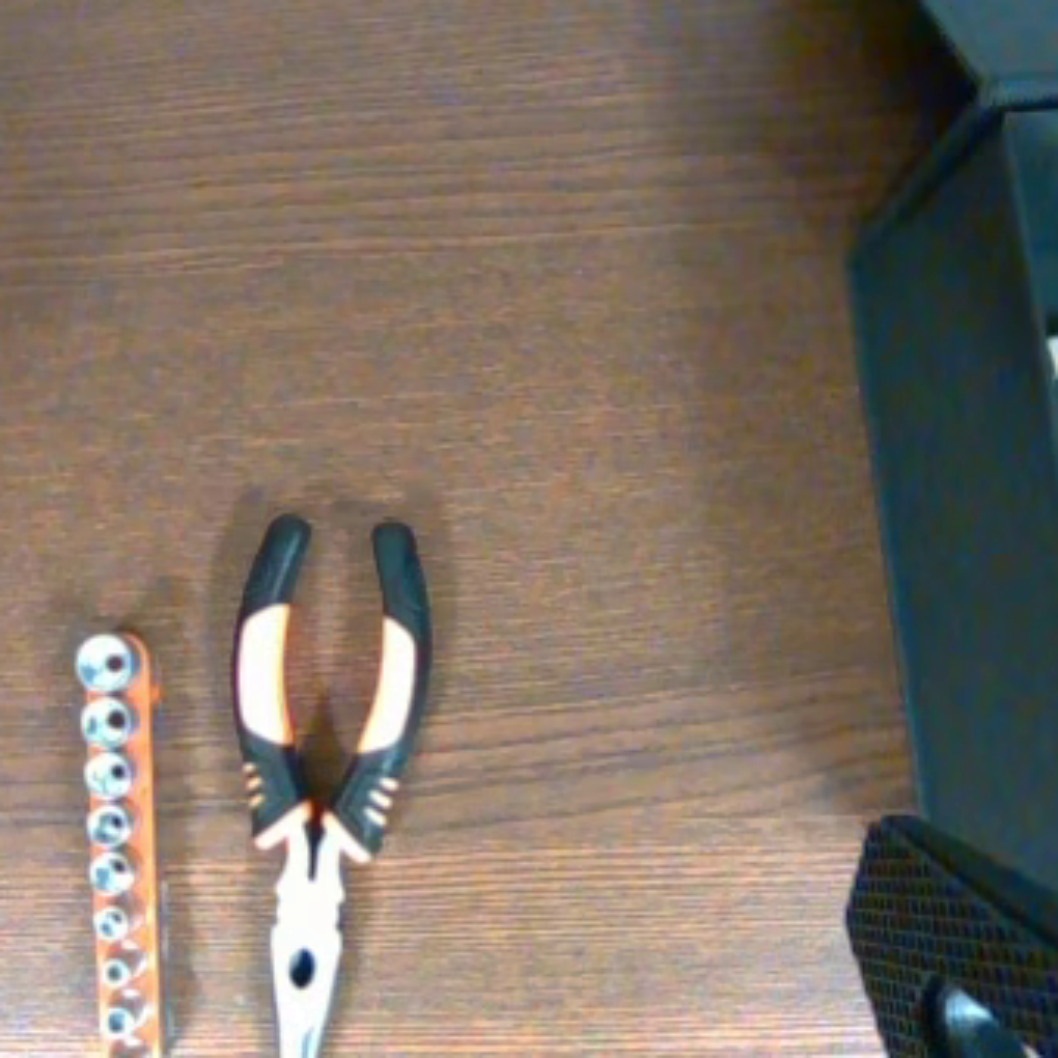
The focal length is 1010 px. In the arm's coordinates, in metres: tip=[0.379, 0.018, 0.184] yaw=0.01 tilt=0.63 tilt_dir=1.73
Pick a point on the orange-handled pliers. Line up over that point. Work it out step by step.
Orange-handled pliers: at (325, 832)
Going straight down, the gripper lands at: (450, 749)
Error right in the image ~ -0.033 m
Error up in the image ~ -0.022 m
Image right, in the arm's axes = (cos(yaw), sin(yaw)) = (cos(0.01), sin(0.01)) = (1.000, 0.010)
Image up, in the arm's axes = (-sin(yaw), cos(yaw)) = (-0.010, 1.000)
Move = error right * image right + error up * image up = -0.033 * (1.000, 0.010) + (-0.022) * (-0.010, 1.000) = (-0.033, -0.022) m
New position = tip + move = (0.379, 0.018) + (-0.033, -0.022) = (0.346, -0.004) m
Distance to move = sqrt((-0.033)**2 + (-0.022)**2) = 0.040 m
Already lined up (within 0.02 m)? 0.040 >= 0.02, so no
